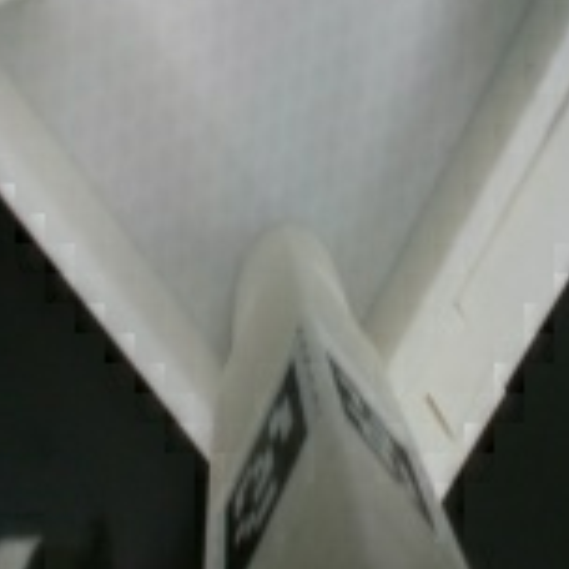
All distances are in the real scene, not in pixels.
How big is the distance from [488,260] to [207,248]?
81mm

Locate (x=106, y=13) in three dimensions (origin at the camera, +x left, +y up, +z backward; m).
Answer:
(0.049, 0.042, -0.167)

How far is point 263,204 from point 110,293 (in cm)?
4.8

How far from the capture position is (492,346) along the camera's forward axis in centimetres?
16.0

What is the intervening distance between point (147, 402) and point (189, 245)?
31 millimetres

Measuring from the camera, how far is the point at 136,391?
0.609ft

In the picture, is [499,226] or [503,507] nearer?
[499,226]

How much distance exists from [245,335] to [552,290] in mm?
84

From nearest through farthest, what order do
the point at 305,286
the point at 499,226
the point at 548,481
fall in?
the point at 305,286
the point at 499,226
the point at 548,481

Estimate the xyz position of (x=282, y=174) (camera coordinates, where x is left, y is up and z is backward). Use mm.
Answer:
(1, 19, -177)

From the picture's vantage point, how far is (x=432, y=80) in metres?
0.176

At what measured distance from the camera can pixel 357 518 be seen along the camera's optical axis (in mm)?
72

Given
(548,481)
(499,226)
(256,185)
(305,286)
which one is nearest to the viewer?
(305,286)

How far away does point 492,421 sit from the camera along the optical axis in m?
0.196

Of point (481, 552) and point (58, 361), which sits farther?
point (481, 552)

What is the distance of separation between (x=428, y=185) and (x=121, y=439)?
0.105 meters

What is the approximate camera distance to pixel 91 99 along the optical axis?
0.170 metres

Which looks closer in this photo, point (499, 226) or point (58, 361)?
point (499, 226)

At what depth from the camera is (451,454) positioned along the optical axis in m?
0.164

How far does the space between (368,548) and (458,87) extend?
128mm

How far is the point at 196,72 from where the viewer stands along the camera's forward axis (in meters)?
0.171

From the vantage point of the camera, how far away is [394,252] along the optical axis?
184mm

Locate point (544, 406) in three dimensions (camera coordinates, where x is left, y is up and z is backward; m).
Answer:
(-0.088, -0.023, -0.197)
